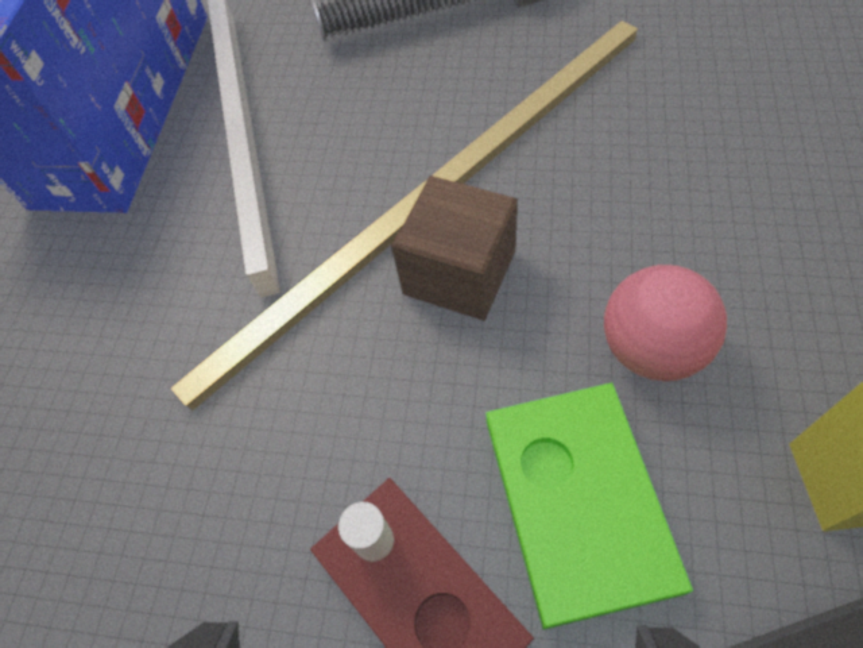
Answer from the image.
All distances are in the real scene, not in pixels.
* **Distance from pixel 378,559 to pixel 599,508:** 7.1 cm
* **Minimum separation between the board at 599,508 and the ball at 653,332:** 0.7 cm
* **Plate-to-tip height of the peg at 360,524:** 2.2 cm
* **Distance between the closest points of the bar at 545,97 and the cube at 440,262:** 0.9 cm
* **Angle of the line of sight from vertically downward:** 30°
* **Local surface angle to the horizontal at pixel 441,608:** 0°
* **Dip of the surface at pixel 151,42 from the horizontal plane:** 90°
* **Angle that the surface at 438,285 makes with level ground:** 90°
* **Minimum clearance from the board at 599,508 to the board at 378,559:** 0.4 cm
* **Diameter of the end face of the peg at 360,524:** 1.3 cm
